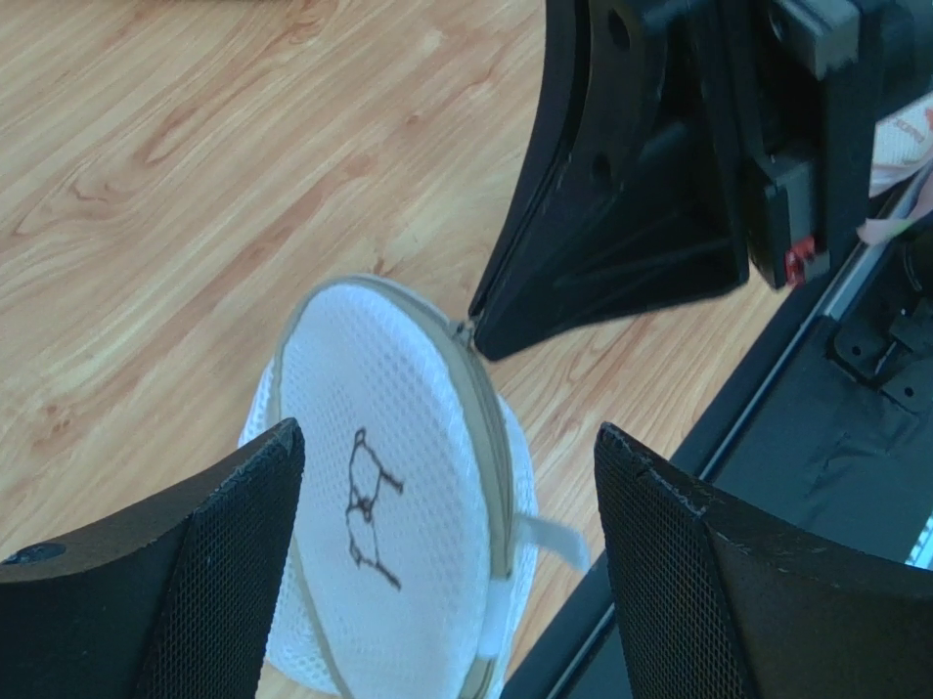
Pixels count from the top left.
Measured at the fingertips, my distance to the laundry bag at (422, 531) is 56 mm.
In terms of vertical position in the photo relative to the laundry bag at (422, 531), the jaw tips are further up.
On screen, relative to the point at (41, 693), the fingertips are higher.
